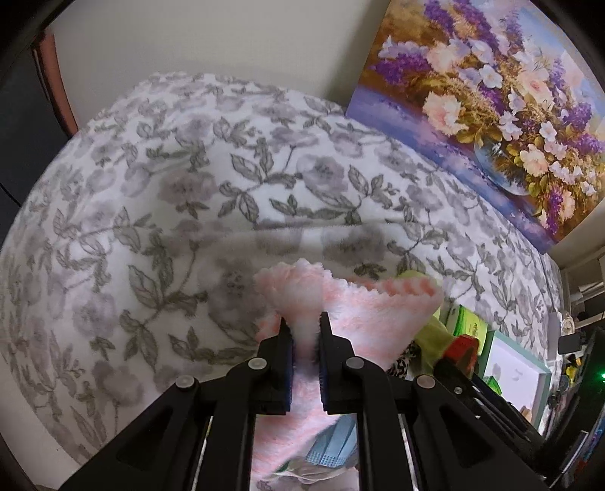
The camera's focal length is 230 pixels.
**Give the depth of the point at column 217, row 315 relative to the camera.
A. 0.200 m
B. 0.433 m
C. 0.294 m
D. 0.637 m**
A

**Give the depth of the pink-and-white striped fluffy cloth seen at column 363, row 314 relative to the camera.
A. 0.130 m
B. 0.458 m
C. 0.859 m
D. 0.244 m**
A

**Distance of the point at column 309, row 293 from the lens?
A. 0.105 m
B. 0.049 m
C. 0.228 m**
A

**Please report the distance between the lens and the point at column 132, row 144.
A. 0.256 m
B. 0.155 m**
A

